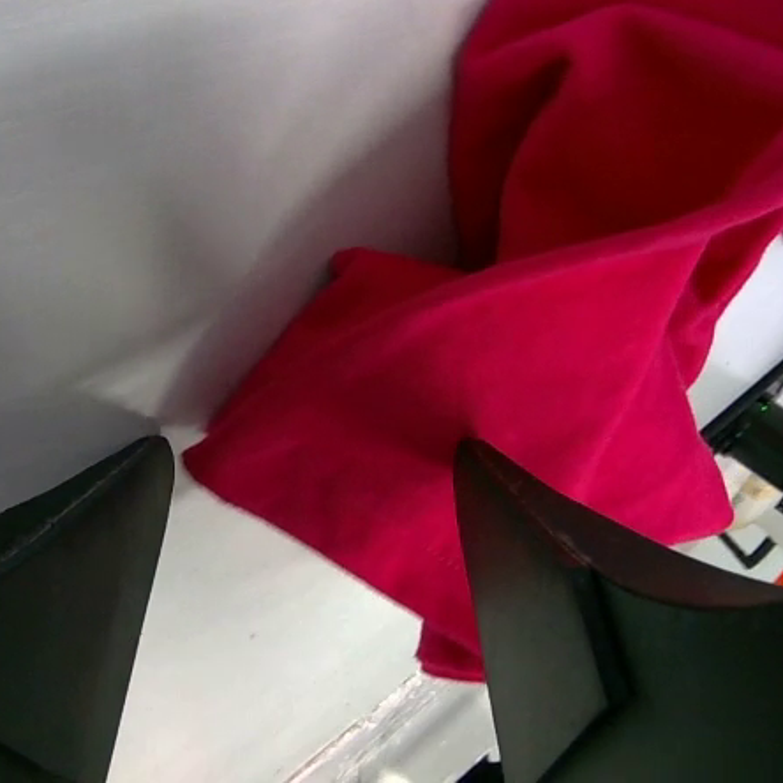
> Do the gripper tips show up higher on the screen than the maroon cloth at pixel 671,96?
No.
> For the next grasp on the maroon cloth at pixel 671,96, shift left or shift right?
For the maroon cloth at pixel 671,96, it's right.
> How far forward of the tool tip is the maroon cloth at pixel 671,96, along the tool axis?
The maroon cloth at pixel 671,96 is 28 mm ahead.
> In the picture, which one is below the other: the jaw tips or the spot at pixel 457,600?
The spot at pixel 457,600 appears below the jaw tips in the picture.
